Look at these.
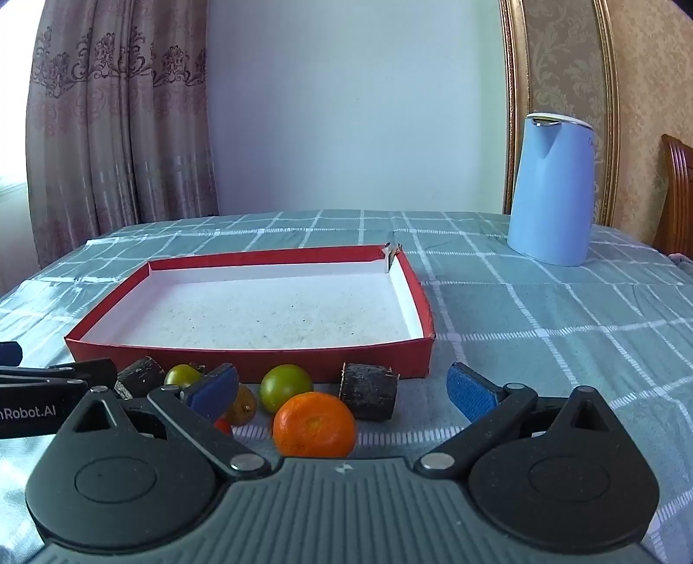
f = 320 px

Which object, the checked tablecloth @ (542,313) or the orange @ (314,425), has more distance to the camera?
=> The checked tablecloth.
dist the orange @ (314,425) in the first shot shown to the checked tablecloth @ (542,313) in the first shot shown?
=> Roughly 27.1 cm.
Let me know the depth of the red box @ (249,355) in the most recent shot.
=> Roughly 20.6 cm.
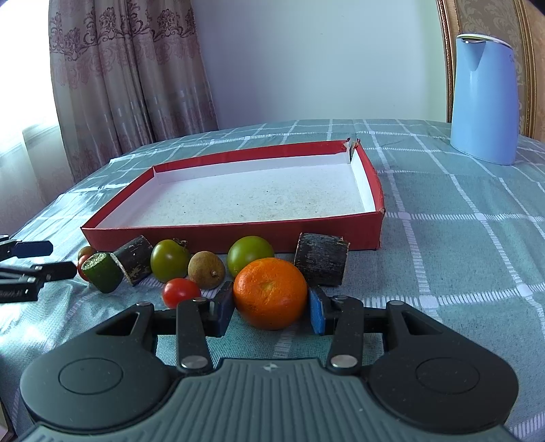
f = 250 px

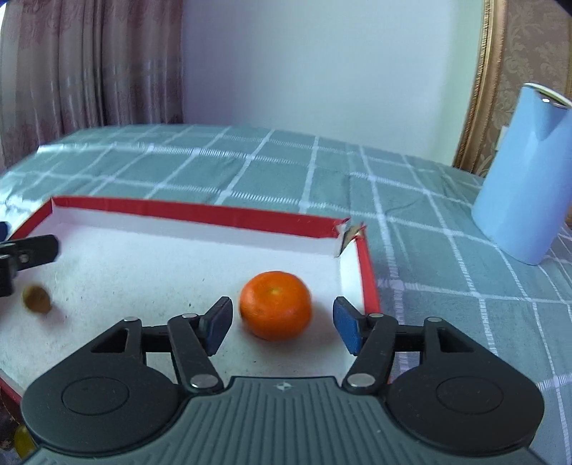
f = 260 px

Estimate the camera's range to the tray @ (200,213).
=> Roughly 21.7 cm.
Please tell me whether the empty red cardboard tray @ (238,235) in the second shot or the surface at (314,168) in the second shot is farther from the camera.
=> The surface at (314,168) in the second shot.
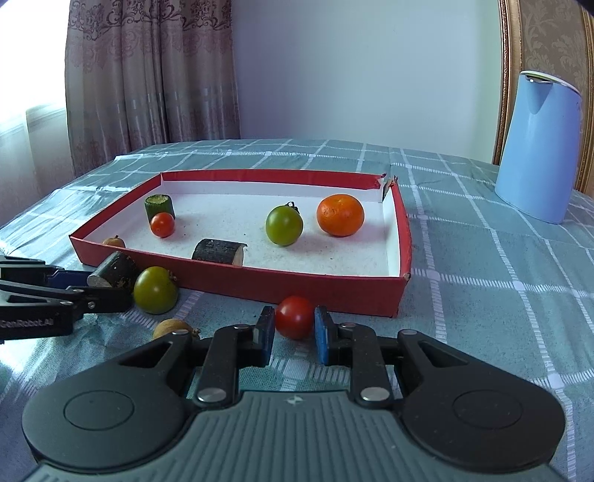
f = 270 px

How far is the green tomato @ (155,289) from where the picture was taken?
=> Roughly 17.3 cm.
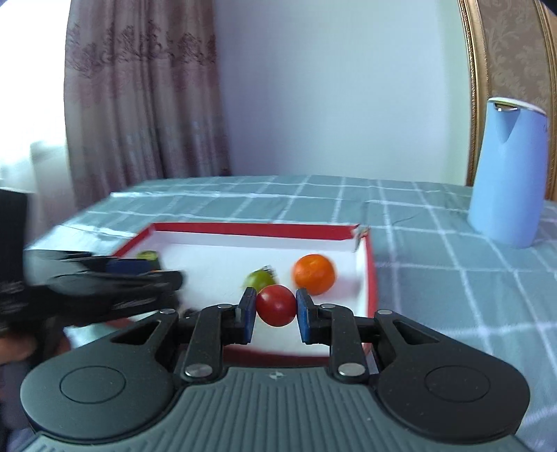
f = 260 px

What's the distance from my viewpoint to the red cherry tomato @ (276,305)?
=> Roughly 12.3 cm.
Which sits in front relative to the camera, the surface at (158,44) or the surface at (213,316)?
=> The surface at (213,316).
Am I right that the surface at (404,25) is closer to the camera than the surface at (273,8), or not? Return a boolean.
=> True
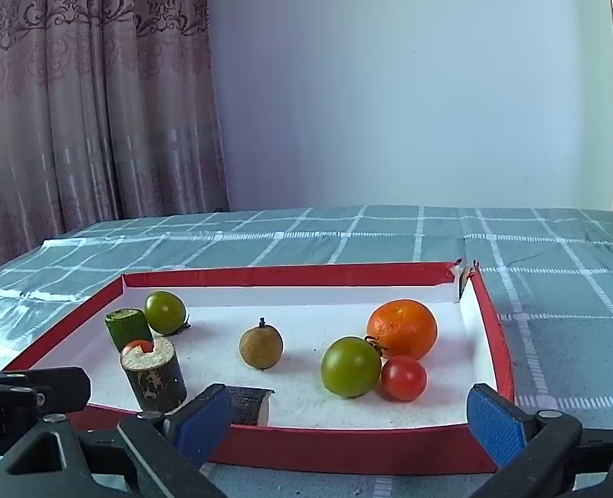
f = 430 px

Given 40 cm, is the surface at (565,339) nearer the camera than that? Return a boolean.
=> True
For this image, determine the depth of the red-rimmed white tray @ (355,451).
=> Roughly 17.3 cm.
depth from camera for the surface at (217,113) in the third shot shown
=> Roughly 111.3 cm.
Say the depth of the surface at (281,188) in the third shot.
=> Roughly 32.2 cm.
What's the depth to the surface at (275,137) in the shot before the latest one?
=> Roughly 124.2 cm.
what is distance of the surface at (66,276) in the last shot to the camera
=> Roughly 52.1 cm.
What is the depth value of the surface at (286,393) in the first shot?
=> Roughly 18.3 cm.
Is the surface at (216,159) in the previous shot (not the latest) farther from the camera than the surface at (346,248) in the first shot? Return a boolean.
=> True
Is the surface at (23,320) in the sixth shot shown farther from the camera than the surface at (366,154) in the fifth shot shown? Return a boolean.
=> False
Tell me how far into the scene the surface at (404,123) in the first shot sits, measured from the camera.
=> Roughly 102.4 cm.
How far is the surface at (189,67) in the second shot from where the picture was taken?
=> Roughly 117.6 cm.
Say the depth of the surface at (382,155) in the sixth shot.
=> Roughly 119.0 cm.
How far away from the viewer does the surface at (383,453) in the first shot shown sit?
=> Roughly 16.9 cm.
